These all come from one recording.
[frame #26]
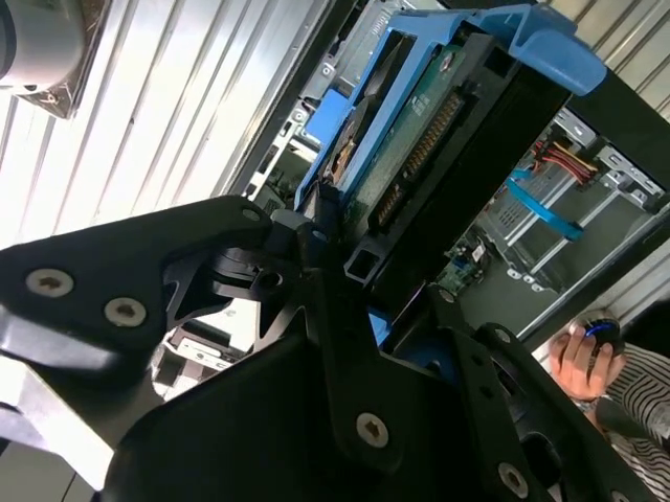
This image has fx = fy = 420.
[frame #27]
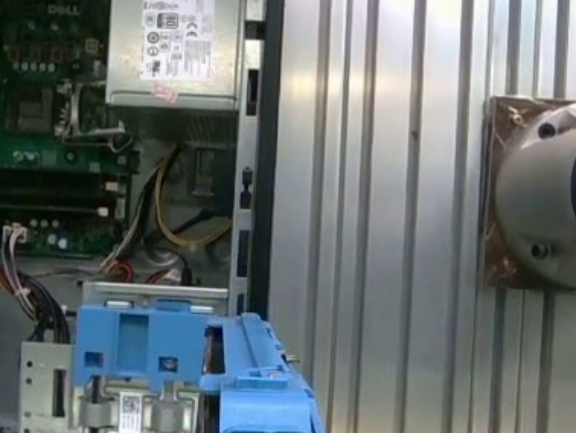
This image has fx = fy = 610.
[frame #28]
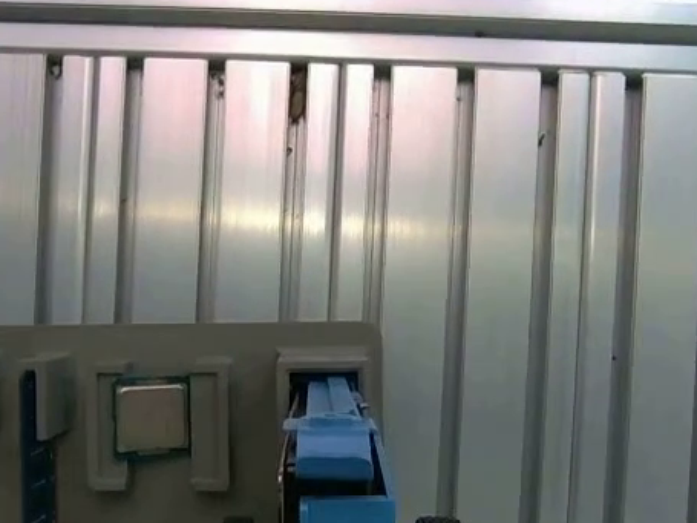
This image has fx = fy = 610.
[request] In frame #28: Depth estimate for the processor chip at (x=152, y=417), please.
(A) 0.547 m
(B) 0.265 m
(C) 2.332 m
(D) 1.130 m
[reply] B
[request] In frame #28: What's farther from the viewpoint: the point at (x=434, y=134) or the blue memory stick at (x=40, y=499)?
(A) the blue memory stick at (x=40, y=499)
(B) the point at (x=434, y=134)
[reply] B
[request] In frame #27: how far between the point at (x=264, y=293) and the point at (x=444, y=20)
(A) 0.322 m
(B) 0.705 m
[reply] A
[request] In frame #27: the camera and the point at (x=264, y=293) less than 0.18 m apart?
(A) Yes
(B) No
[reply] B
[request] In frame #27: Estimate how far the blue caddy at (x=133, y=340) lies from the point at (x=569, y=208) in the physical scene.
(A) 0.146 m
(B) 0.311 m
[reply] B
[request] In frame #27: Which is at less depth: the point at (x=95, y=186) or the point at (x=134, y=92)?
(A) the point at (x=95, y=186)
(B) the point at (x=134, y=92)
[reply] B
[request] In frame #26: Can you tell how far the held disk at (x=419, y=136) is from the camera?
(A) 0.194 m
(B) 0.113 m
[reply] B
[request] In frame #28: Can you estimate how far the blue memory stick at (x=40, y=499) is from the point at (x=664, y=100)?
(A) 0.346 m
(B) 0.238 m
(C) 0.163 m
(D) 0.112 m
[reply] A
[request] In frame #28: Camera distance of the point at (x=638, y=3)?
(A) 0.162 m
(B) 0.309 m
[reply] B
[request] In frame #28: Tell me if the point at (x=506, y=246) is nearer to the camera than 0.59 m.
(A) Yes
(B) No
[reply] A
